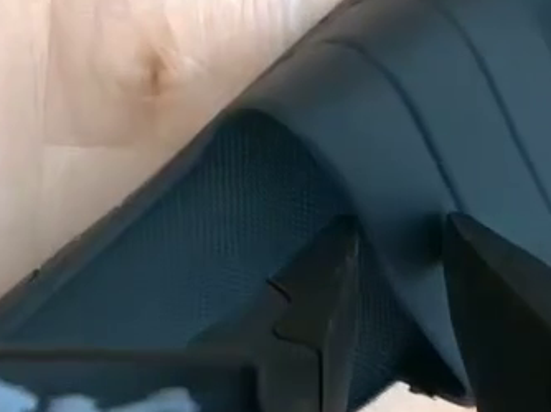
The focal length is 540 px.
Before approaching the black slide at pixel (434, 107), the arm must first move 1.0 centimetres right and 2.0 centimetres up.
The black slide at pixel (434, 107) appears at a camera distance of 12.6 centimetres.
